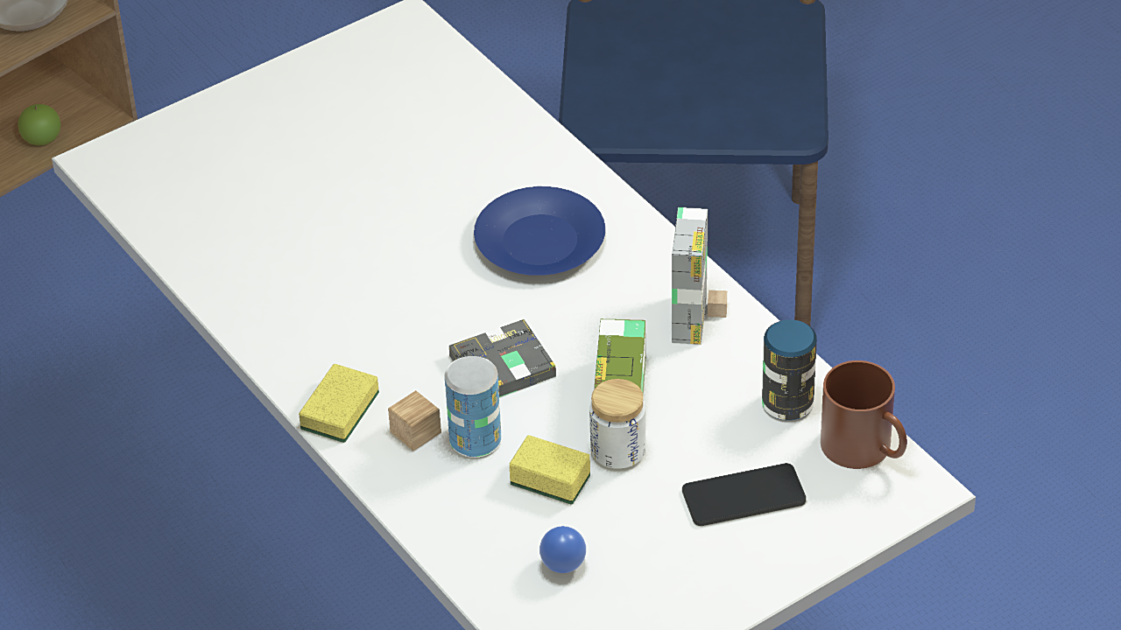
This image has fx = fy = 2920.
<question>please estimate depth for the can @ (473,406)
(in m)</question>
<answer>Close to 3.60 m.</answer>
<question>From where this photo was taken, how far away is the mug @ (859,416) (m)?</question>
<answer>Estimated at 3.57 m.</answer>
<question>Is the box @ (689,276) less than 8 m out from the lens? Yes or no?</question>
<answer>yes</answer>
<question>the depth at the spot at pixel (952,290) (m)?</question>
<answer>I'd estimate 5.13 m.</answer>
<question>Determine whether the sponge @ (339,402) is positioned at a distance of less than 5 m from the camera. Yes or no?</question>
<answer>yes</answer>
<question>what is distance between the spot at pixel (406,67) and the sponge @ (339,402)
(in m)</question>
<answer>I get 0.70 m.</answer>
